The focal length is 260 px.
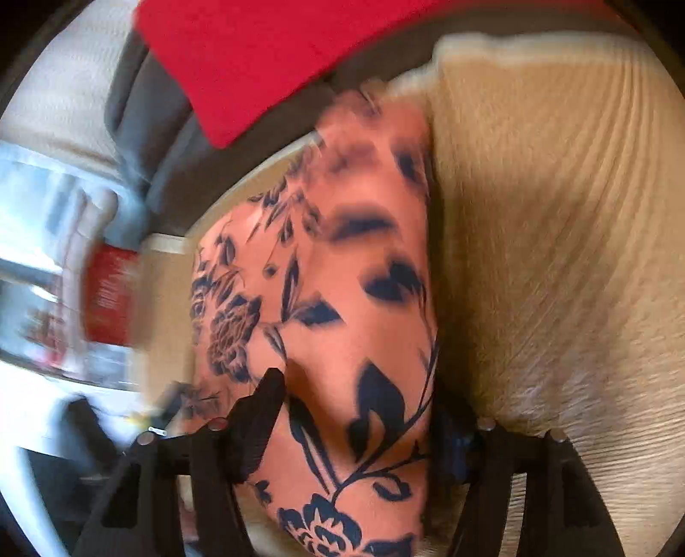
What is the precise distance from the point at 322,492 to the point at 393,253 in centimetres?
9.8

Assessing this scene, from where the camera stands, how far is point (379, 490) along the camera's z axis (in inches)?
2.81

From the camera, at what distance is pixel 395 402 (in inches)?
3.15

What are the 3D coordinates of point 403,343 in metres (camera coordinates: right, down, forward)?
(0.021, 0.018, 0.087)

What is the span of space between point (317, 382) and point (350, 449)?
27 millimetres

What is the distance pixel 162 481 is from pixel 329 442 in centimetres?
5.8

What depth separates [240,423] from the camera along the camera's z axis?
70 millimetres

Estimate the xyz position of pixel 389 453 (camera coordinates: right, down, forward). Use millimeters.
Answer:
(16, 55, 76)

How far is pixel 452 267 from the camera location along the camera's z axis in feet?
0.469

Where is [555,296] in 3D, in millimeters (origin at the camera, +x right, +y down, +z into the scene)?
(109, 3, 101)

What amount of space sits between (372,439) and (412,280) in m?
0.059

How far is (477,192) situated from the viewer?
0.140 meters

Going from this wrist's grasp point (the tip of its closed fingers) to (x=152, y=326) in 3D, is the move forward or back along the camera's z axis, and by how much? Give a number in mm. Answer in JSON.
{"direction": "forward", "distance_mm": 483}

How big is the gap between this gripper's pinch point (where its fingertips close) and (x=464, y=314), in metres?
0.070

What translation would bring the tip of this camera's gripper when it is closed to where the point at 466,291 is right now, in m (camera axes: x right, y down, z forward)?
(0.068, -0.036, 0.005)

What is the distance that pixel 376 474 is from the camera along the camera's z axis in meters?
0.074

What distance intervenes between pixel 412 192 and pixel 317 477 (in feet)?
0.426

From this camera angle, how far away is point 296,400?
0.095 meters

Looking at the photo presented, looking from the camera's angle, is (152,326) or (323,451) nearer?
(323,451)

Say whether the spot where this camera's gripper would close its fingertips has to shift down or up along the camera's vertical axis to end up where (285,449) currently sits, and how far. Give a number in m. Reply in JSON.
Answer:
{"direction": "down", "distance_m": 0.029}

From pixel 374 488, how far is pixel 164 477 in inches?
2.71

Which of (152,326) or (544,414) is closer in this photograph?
(544,414)

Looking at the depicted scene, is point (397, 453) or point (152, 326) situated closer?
point (397, 453)

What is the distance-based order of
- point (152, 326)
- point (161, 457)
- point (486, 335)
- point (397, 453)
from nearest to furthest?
1. point (161, 457)
2. point (397, 453)
3. point (486, 335)
4. point (152, 326)

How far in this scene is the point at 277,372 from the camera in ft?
0.320

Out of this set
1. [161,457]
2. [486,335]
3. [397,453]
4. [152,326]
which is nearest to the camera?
[161,457]

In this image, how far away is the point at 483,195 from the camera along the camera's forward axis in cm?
13.7
